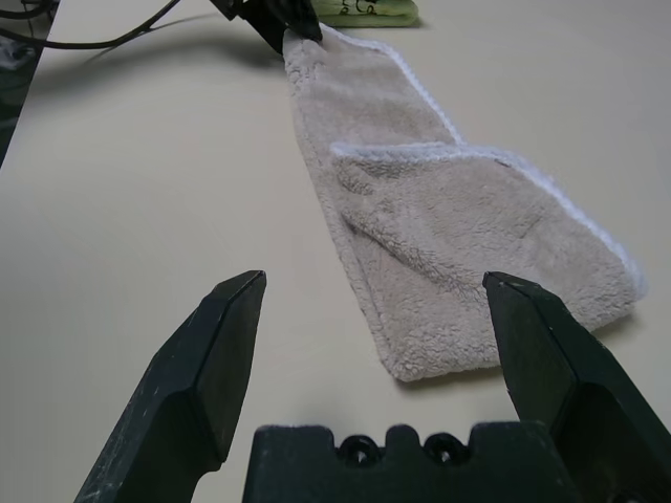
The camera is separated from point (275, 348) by 0.187 metres.
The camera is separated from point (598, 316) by 0.194 metres.
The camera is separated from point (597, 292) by 0.199 metres.
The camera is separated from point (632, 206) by 0.278 metres.
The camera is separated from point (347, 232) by 0.234 metres.
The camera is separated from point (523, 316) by 0.098 metres.
